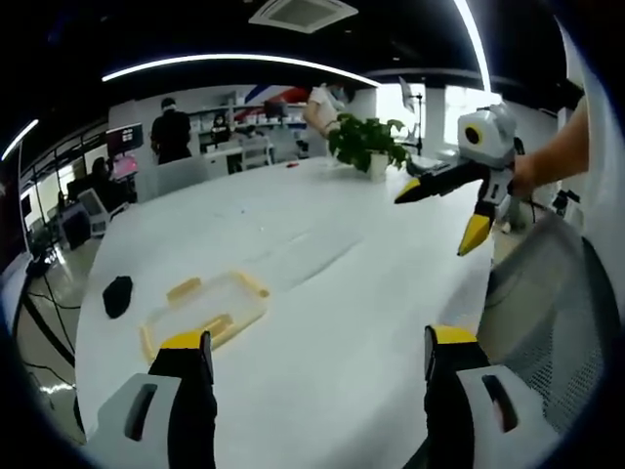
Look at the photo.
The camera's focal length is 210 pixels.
### the depth at the point at (458, 333)?
about 7.9 cm

### Could you estimate how far the point at (163, 318) is from the camera?
about 22.8 cm

### please estimate depth for the point at (372, 82)
about 448.3 cm

### I need the actual distance from the point at (386, 323) to the point at (322, 271), not the on-screen one.
about 13.7 cm

### How do the point at (322, 271) and the point at (386, 323) compare, which is closer to the camera?
the point at (386, 323)

